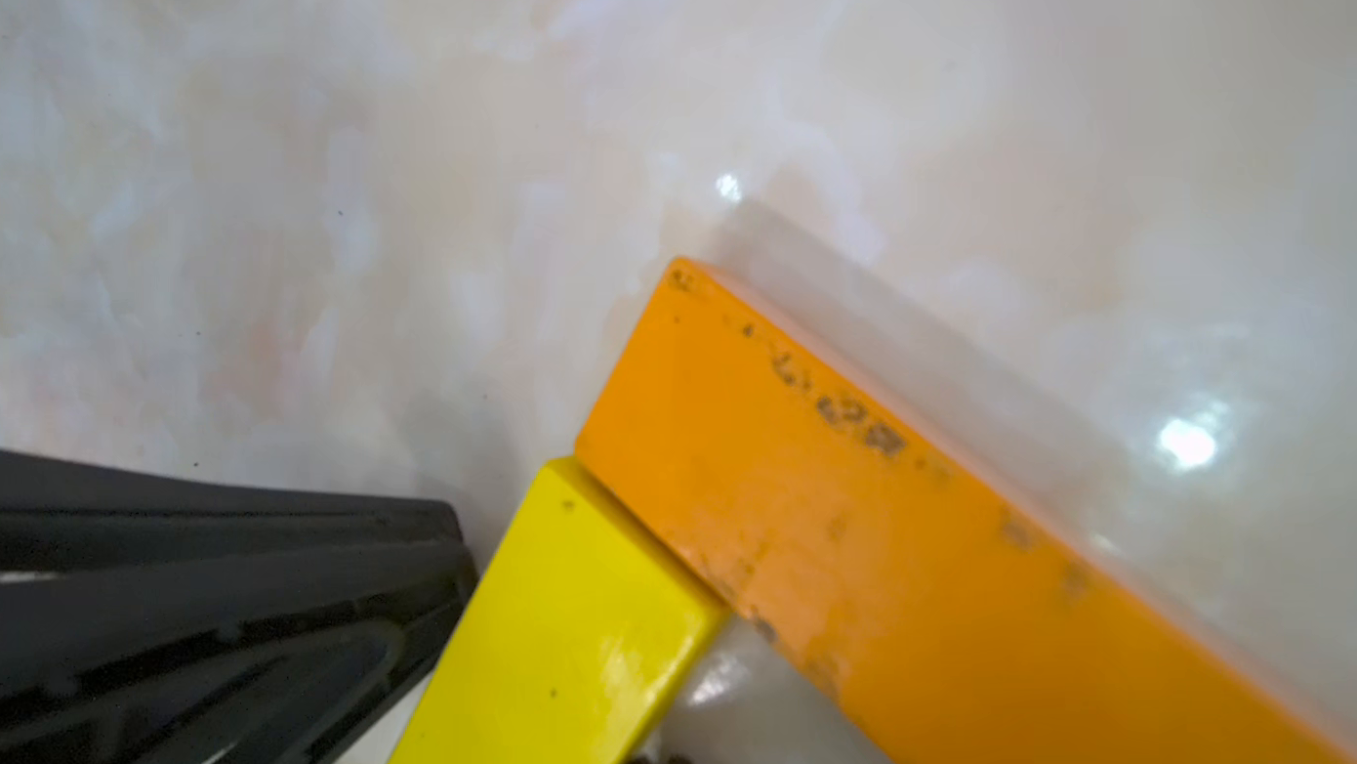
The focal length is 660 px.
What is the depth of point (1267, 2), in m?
0.065
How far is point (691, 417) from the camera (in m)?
0.078
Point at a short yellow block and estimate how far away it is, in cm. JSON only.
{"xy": [589, 624], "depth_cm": 8.2}
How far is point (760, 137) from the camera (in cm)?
8.8
